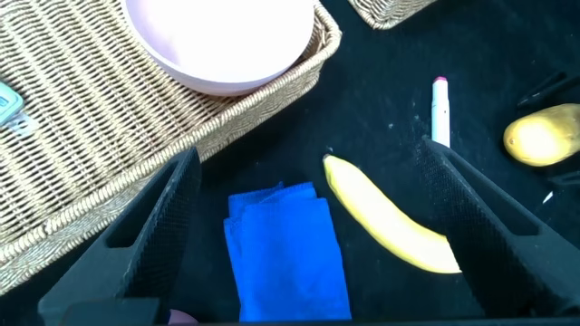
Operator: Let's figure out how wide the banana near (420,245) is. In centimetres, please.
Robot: 3.5 centimetres
